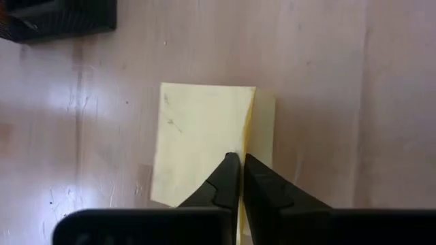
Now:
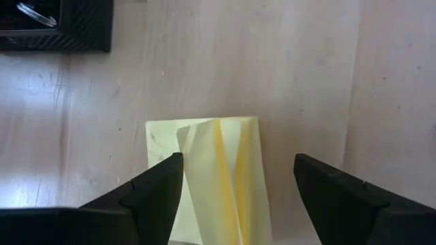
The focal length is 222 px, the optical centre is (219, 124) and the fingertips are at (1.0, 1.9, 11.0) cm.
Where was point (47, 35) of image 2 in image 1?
[53, 12]
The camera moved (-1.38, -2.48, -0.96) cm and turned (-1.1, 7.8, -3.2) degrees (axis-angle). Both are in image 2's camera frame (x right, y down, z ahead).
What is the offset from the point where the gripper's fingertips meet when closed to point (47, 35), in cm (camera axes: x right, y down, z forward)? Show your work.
Same point in image 1: (53, 12)
Lens distortion: small
Without the rotation = (53, 12) rotated by (1.1, -7.8, 3.2) degrees = (6, -19)
Shift in y = -19 - 35 = -54 px
Pixels from centre = -19 - 124 = -143 px
Depth = (focal length · move down - pixels from centre · move ahead) / shift = (222 · (-2.48) - (-143) · (-0.96)) / (-54) = (-550.56 - 137.28) / (-54) = -687.84 / (-54) = 12.7 cm
Right of the camera ≈ -10.0 cm
Down from the camera ≈ -5.2 cm
From the fingertips = (right, down, depth) - fingertips = (-10.0, -5.2, 12.7) - (1.0, 1.9, 11.0) = (-11.0, -7.1, 1.7) cm
Between the fingers? no
